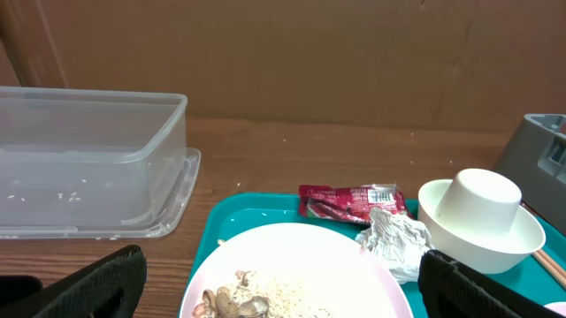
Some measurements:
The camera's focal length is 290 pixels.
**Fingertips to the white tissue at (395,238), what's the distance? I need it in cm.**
22.0

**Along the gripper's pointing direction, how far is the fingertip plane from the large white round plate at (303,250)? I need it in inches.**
6.0

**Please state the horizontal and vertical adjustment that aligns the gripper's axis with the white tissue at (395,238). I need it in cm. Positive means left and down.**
-11.0, 12.1

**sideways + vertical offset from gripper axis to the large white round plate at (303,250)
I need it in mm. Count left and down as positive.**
-20, 140

